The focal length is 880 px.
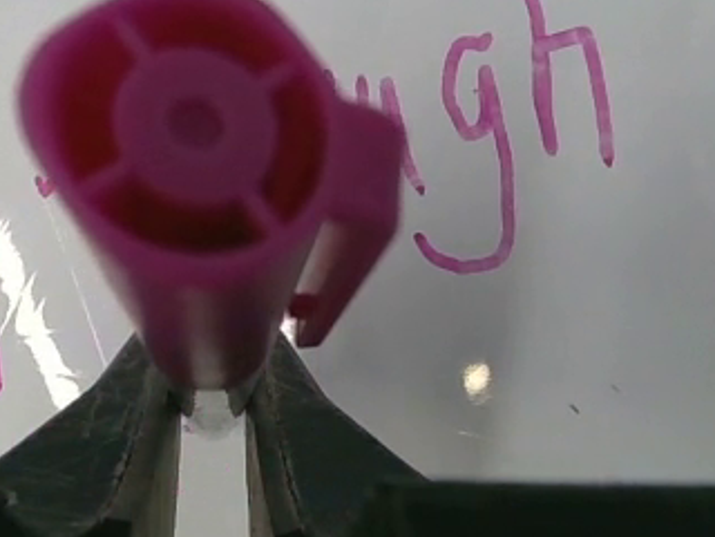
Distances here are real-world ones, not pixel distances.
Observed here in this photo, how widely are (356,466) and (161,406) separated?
0.030 meters

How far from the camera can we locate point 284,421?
99 mm

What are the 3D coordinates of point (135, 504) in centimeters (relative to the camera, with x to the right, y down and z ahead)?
(-1.9, 2.0, 7.4)

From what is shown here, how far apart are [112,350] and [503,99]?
98 mm

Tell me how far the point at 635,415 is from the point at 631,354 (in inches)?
0.49

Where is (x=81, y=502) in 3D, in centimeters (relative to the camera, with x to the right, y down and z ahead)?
(-2.3, 2.0, 7.2)

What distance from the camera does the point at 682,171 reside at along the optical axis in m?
0.163

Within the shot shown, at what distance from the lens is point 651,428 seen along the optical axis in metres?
0.178

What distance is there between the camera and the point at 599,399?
17.8 centimetres

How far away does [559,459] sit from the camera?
18.3 cm

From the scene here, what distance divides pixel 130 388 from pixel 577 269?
3.69 inches

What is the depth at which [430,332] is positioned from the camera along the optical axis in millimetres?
178

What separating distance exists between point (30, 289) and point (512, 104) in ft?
0.357

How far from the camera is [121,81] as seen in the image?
5.9 cm

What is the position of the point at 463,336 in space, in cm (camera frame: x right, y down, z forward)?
(2.0, 1.3, 17.8)

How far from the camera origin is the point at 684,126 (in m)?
0.160

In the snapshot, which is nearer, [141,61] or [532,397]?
[141,61]

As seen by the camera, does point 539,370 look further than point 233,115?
Yes

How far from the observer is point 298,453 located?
3.54 inches

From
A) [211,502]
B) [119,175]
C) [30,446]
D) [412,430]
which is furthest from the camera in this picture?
[211,502]

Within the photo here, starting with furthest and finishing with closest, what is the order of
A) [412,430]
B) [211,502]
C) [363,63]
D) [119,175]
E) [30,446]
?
1. [211,502]
2. [412,430]
3. [363,63]
4. [30,446]
5. [119,175]

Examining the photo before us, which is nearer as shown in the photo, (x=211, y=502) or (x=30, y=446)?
(x=30, y=446)

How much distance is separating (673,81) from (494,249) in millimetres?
42
